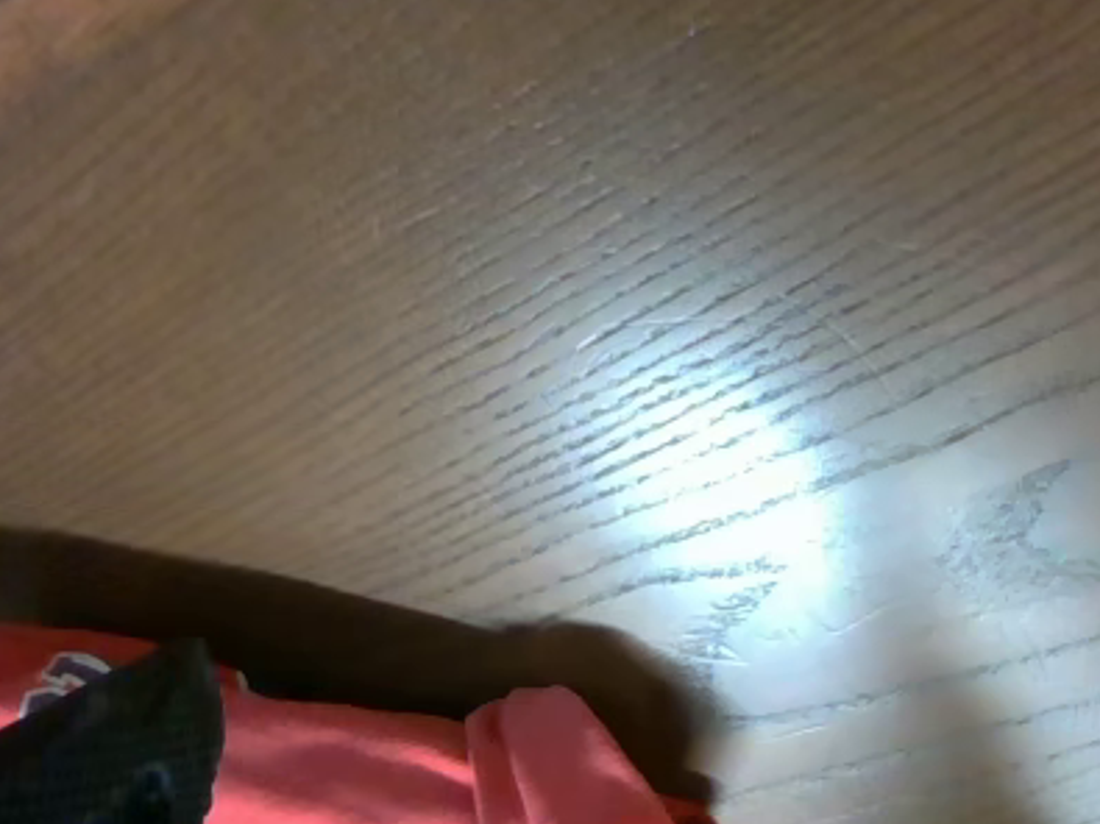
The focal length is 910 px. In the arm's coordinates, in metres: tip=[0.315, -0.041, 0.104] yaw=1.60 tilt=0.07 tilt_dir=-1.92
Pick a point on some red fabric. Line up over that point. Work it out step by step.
Red fabric: pixel (366, 794)
Spot straight below the gripper: (693, 327)
Error right in the image ≈ -0.084 m
Error up in the image ≈ -0.126 m
Image right, in the arm's axes = (cos(yaw), sin(yaw)) = (cos(1.60), sin(1.60)) = (-0.029, 1.000)
Image up, in the arm's axes = (-sin(yaw), cos(yaw)) = (-1.000, -0.029)
Move = error right * image right + error up * image up = -0.084 * (-0.029, 1.000) + (-0.126) * (-1.000, -0.029) = (0.128, -0.080) m
New position = tip + move = (0.315, -0.041) + (0.128, -0.080) = (0.443, -0.121) m
Distance to move = sqrt(0.128^2 + (-0.080)^2) = 0.151 m
Lined up before moving (within 0.02 m)? 0.151 >= 0.02, so no
